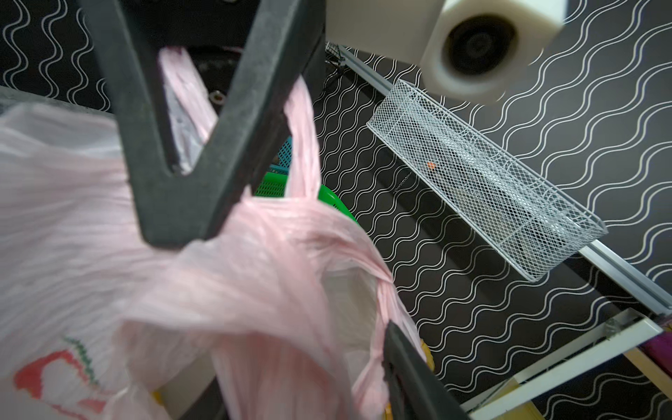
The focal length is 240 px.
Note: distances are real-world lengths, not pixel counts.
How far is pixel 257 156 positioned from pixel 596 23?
26.04 inches

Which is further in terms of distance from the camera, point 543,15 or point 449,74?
point 449,74

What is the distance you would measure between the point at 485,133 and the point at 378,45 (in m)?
0.515

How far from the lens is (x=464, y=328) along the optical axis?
50.4 centimetres

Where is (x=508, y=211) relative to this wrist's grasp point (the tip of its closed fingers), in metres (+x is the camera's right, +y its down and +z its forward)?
(0.278, -0.038, 0.258)

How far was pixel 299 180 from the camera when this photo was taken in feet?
0.214

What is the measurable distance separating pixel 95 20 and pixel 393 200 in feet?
1.993

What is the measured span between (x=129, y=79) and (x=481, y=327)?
2.065ft

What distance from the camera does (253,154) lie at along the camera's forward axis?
0.199 feet

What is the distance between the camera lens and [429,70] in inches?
3.56

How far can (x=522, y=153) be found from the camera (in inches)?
18.02

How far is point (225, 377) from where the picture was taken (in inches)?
2.15

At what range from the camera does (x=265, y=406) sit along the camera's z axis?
0.204 ft

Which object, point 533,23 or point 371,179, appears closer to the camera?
point 533,23

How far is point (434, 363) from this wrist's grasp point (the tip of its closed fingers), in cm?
58.5

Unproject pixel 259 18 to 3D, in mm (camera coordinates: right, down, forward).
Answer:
(-16, -44, 60)

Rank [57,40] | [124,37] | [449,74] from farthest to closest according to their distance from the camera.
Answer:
[57,40], [449,74], [124,37]

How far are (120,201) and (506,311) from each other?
2.003 ft

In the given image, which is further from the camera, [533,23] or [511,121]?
[511,121]

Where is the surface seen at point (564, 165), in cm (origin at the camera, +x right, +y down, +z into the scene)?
(43.2, -6.3, 42.0)

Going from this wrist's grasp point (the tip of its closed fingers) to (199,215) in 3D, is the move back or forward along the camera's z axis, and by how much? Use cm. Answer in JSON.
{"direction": "back", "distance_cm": 4.0}

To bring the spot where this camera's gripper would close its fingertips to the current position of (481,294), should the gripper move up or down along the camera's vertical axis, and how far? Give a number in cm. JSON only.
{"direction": "down", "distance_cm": 12.8}

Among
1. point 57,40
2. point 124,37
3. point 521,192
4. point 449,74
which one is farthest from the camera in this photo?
point 57,40

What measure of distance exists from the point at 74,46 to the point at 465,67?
0.711 meters

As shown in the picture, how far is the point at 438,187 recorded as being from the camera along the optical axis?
416 mm

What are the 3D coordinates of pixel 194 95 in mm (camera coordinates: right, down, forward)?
(-38, -29, 68)

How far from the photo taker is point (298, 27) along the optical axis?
0.064 metres
